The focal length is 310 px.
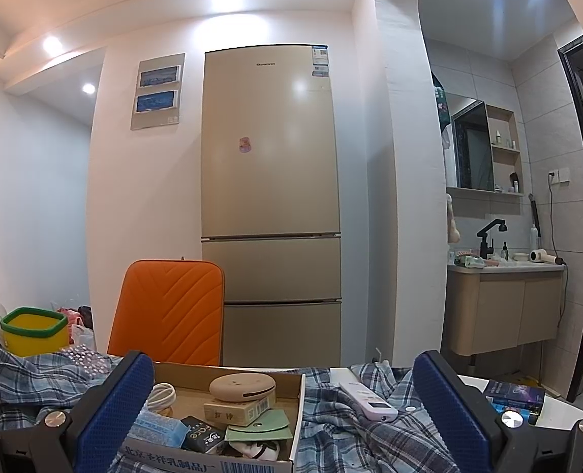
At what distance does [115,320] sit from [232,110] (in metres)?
0.862

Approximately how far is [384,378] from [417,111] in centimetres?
118.5

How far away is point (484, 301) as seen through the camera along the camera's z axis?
1195 mm

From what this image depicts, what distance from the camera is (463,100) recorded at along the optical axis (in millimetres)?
1616

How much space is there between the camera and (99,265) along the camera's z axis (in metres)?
1.642

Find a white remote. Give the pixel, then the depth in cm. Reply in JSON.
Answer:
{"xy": [368, 402], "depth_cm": 32.7}

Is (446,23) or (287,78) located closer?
(287,78)

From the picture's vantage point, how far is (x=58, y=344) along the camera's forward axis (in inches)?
16.30

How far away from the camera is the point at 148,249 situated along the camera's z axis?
1.645 meters

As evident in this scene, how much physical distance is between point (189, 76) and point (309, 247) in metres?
1.328

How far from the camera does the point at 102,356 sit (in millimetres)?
469

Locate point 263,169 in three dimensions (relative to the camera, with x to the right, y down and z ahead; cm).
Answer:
(-10.2, -25.0, 113.9)

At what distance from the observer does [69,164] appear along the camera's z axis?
2.809 m

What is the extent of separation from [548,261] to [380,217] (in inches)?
41.78

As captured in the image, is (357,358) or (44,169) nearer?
(357,358)

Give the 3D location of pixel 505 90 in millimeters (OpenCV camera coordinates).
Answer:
(1533, -1088, 1669)

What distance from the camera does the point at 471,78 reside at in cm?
167.2

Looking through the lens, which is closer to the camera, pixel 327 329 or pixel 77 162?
pixel 327 329
